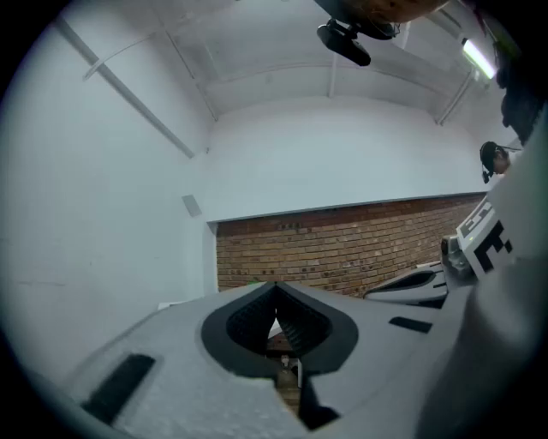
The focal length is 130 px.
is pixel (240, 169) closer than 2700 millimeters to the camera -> yes
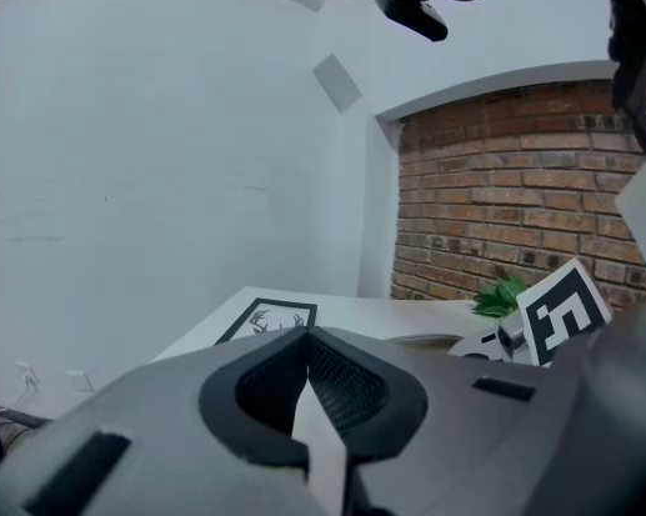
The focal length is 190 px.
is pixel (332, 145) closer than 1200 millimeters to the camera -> yes
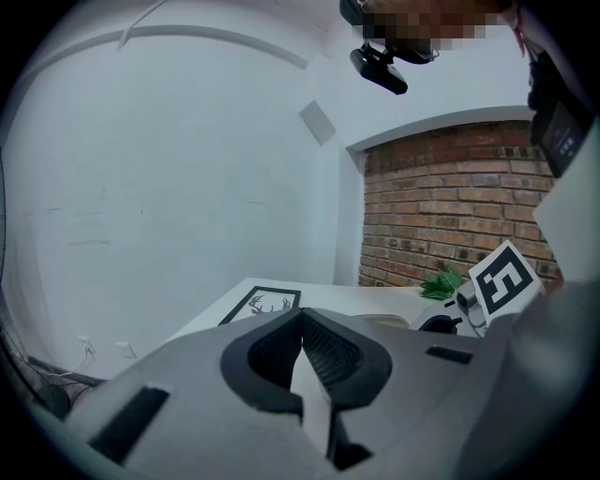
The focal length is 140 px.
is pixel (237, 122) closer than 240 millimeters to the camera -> no
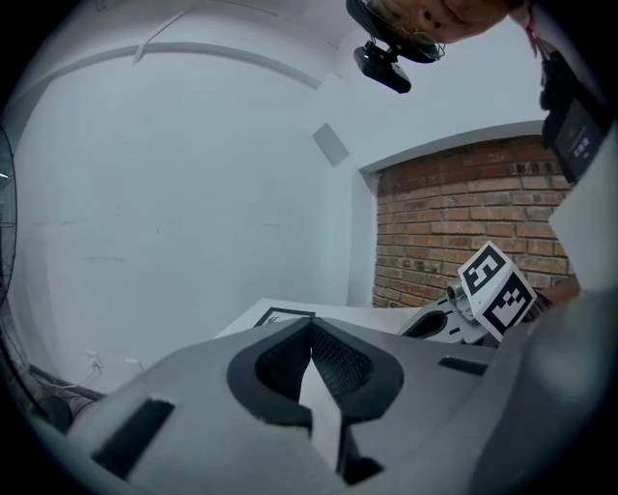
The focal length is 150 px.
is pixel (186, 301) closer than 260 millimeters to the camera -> no
